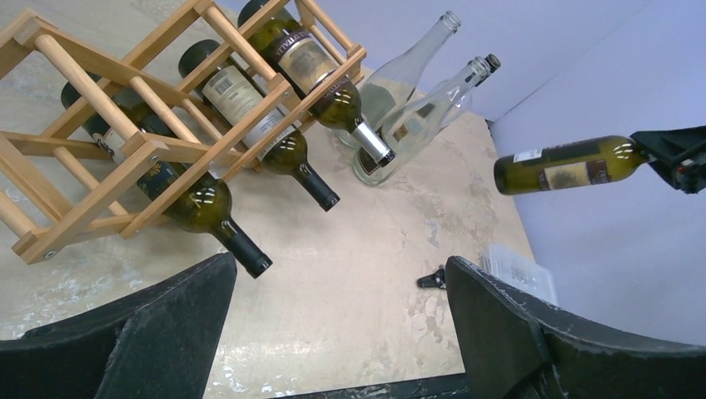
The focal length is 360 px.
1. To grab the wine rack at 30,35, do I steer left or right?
Left
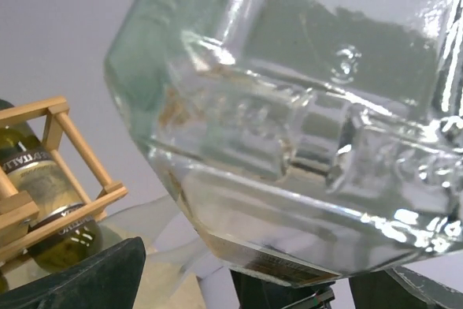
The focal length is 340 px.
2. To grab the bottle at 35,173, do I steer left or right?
Left
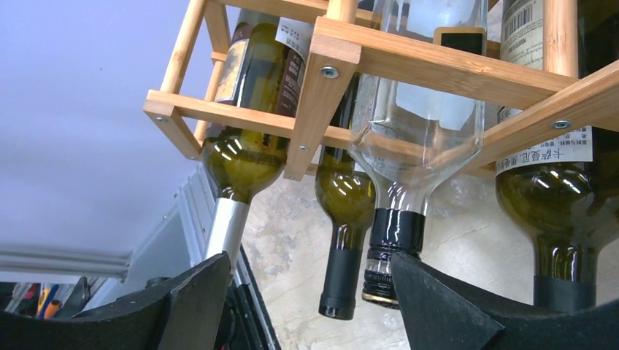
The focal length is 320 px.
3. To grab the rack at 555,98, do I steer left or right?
Right
